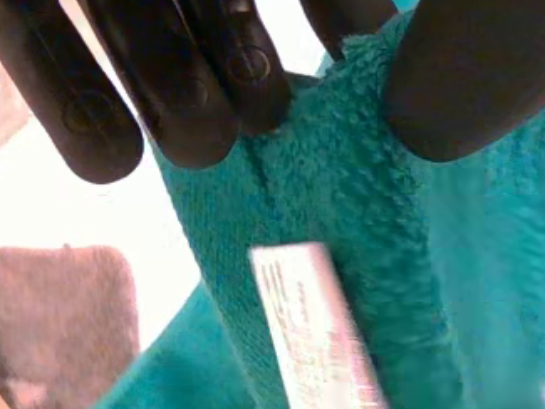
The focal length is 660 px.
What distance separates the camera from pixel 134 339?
329 mm

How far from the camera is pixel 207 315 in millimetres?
312

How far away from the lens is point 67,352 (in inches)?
13.02

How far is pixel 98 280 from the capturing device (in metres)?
0.368

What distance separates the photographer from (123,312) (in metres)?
0.343

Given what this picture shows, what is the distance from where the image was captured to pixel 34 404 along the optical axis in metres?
0.278

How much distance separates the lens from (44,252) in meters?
0.411

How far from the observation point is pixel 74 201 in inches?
18.06

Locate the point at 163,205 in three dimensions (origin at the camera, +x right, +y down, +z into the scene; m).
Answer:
(-0.066, 0.000, 0.402)

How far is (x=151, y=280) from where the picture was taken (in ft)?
1.185
